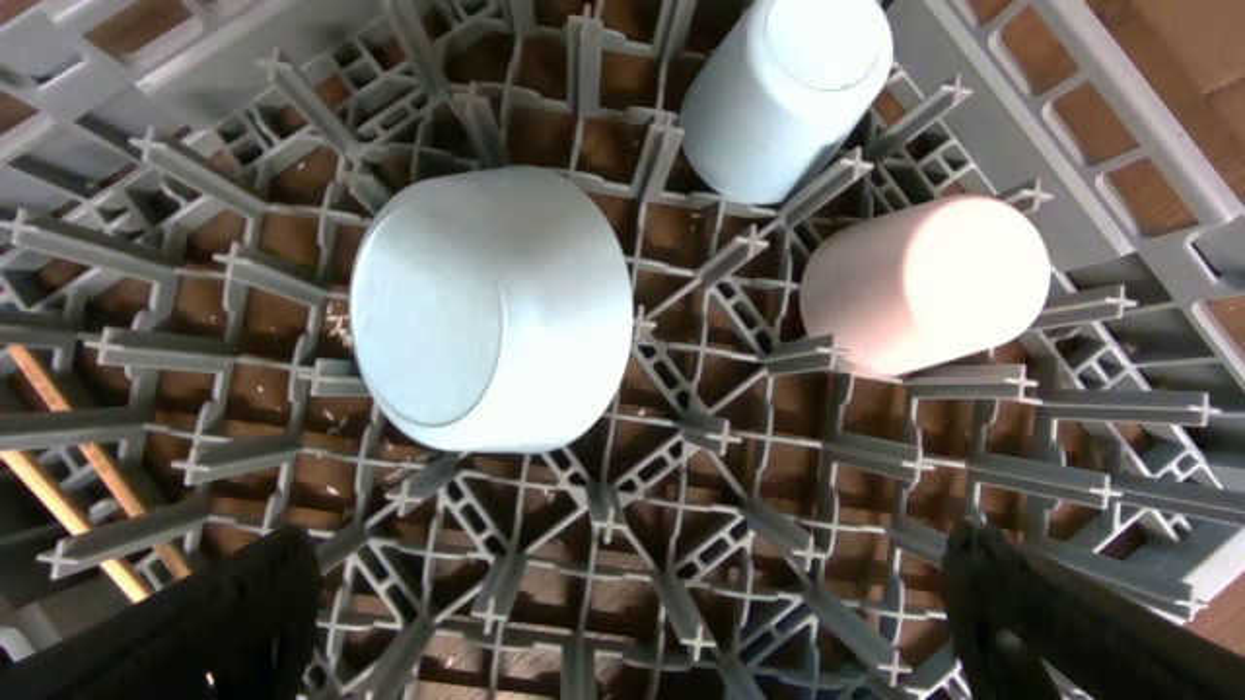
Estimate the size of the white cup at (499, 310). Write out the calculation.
True span ≈ 10.9 cm
Edges: (351, 310), (631, 310)
Apparent span = 631 − 351 = 280 px
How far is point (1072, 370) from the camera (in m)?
0.321
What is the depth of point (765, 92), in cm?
24.2
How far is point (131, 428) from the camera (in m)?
0.288
